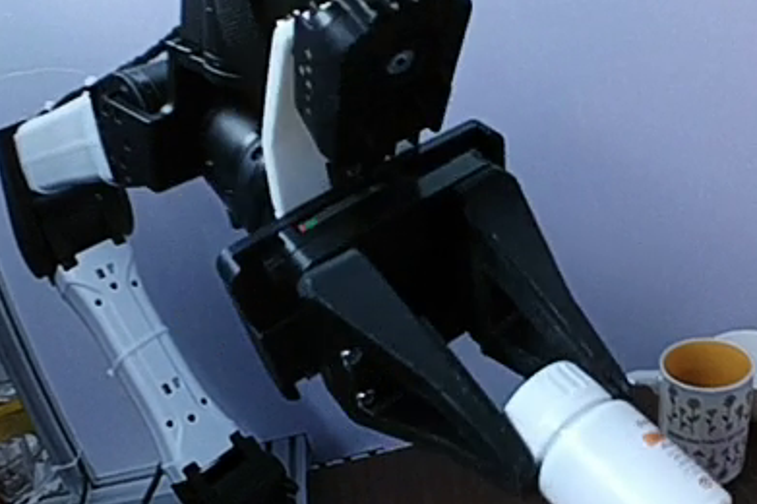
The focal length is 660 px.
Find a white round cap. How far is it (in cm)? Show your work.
Position in the image: (558, 392)
Endpoints: (519, 431), (585, 374)
Apparent span = √((585 - 519)² + (431 - 374)²) = 87 px
True span ≈ 2.2 cm
Distance = focal length · true span / apparent span = 660 · 2.2 / 87 = 16.7 cm
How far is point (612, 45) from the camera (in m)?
0.64
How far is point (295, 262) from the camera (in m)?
0.18
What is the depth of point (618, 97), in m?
0.67
